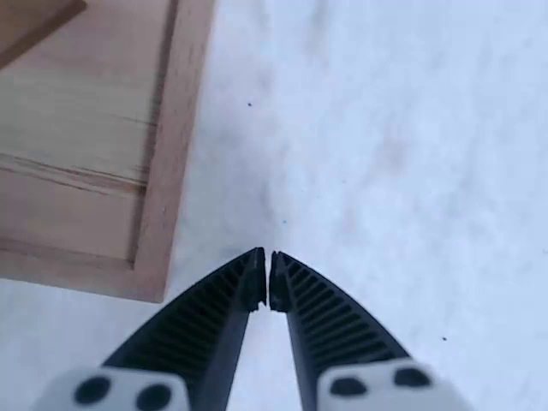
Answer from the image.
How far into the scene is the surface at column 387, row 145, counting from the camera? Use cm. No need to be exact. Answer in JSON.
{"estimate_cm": 13}
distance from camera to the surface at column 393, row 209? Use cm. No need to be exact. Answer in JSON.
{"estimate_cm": 13}
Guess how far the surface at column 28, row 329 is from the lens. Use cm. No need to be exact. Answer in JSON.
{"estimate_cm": 13}
